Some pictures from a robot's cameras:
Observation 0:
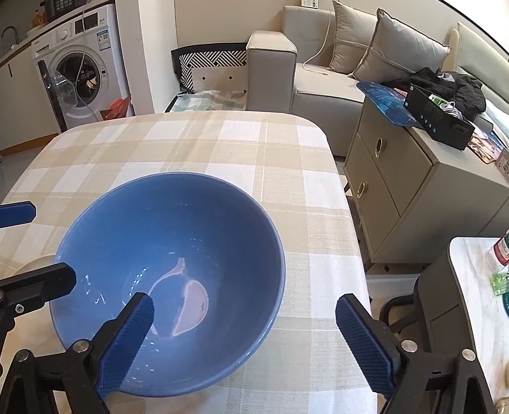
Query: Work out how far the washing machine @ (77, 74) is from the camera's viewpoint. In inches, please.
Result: 35.3 inches
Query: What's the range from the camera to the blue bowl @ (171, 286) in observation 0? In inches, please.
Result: 8.0 inches
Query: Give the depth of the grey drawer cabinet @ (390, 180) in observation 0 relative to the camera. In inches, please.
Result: 21.8 inches
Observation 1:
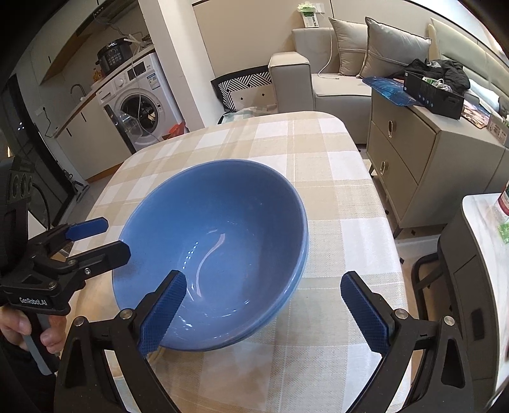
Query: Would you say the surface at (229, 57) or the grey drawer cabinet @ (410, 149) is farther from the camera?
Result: the surface at (229, 57)
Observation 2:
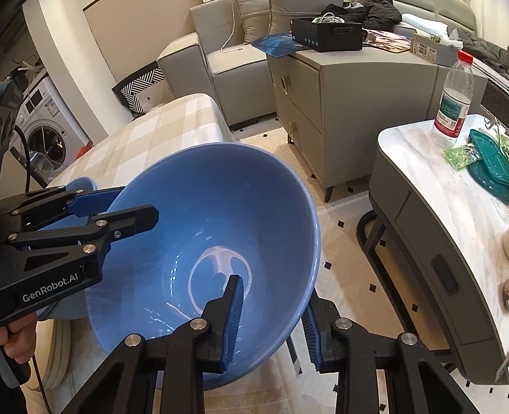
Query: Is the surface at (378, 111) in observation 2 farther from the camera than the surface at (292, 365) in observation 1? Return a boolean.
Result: true
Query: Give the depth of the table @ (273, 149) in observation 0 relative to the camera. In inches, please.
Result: 15.9 inches
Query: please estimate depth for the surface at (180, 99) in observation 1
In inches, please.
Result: 39.5 inches
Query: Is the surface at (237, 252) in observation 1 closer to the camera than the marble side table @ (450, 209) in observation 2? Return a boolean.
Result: true
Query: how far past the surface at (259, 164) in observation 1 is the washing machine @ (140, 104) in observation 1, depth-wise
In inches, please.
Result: 31.2 inches
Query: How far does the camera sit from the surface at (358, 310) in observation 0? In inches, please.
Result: 3.5 inches
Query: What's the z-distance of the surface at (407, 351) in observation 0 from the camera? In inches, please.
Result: 2.3 inches
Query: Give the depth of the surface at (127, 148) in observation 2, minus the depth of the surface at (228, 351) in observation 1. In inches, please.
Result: 9.5 inches
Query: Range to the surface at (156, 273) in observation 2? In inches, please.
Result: 6.8 inches
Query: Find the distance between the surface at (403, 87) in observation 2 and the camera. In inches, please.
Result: 15.3 inches
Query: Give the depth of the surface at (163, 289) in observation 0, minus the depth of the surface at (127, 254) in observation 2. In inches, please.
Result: 1.5 inches
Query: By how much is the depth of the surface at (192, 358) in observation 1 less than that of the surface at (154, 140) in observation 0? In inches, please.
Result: 10.1 inches
